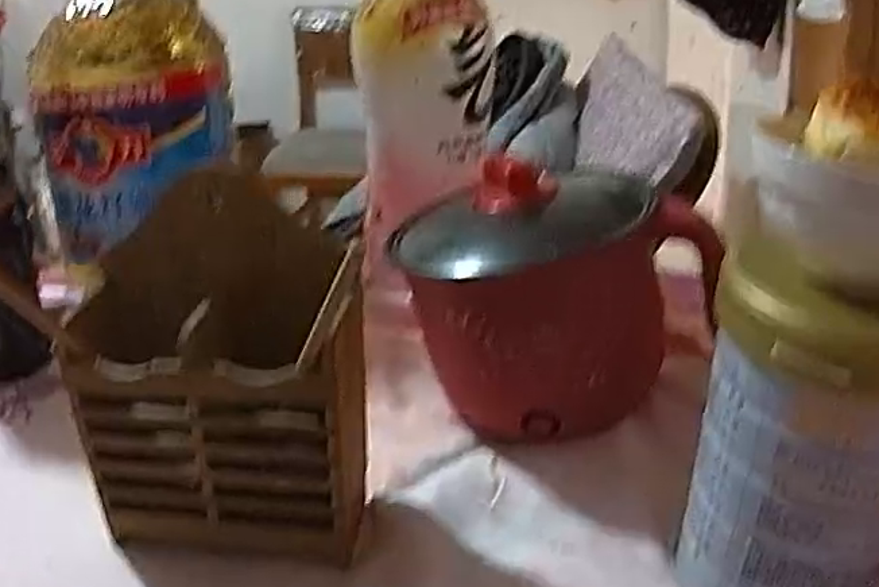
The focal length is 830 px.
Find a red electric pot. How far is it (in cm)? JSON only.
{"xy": [537, 294], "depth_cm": 43.7}
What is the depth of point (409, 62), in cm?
54.4
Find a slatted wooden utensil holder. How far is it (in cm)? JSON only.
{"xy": [215, 381], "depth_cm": 39.0}
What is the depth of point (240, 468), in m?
0.42
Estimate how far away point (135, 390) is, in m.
0.40
